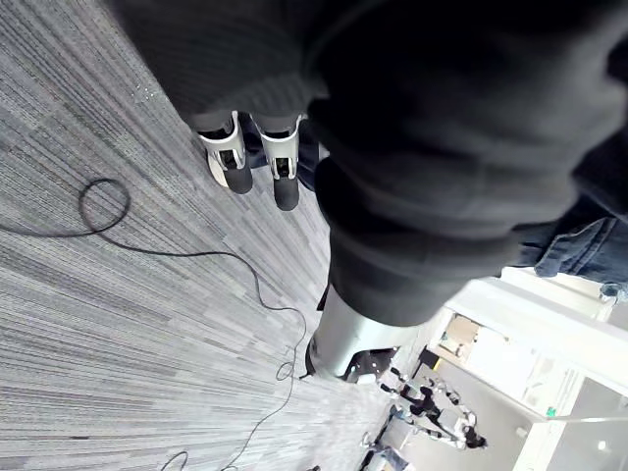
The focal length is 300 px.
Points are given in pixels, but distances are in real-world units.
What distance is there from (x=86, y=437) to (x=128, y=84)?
0.85 metres

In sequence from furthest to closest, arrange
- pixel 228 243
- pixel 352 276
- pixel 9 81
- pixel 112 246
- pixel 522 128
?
pixel 228 243, pixel 112 246, pixel 9 81, pixel 352 276, pixel 522 128

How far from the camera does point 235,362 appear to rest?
108.7 cm

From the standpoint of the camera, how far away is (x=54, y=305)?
1.905 feet

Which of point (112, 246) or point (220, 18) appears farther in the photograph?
point (112, 246)

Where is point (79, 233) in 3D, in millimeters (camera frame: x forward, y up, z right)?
(560, 26, -456)

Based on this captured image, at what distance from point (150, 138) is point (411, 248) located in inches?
25.71

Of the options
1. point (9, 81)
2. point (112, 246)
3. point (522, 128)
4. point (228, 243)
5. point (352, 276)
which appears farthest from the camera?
point (228, 243)

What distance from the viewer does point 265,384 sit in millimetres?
1347

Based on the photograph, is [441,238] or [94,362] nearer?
[441,238]

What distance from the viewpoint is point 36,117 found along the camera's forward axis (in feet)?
1.45

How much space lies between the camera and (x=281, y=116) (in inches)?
2.90

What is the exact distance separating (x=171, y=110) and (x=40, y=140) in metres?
0.21

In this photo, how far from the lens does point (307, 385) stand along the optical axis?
1789 millimetres

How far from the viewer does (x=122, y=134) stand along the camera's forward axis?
0.54m

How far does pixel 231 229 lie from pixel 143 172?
27.9 centimetres

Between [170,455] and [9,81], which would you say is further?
[170,455]

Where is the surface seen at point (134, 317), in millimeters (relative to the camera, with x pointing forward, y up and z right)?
(731, -172, -460)

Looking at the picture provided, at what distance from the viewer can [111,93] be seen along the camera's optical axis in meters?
0.50

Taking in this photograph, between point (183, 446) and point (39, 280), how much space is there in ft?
2.75

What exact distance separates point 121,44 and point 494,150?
635 millimetres

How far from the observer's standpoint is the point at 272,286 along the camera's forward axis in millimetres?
1065

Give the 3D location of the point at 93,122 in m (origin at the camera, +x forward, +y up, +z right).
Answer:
(0.496, 0.208, -0.383)
